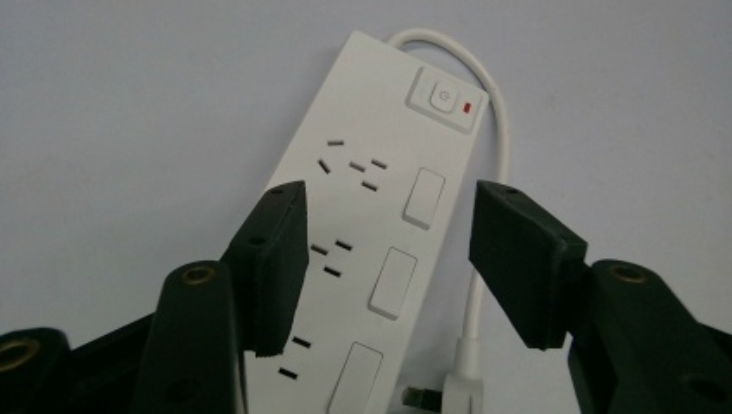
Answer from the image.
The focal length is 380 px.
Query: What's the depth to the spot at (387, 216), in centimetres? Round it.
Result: 17 centimetres
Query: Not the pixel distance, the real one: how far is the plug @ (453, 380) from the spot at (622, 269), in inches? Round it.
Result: 4 inches
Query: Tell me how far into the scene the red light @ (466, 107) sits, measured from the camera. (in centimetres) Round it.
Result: 20 centimetres
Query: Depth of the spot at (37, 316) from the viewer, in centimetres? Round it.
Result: 16 centimetres
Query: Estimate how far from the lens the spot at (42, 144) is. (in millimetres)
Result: 179 millimetres
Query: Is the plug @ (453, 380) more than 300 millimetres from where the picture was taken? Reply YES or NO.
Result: NO
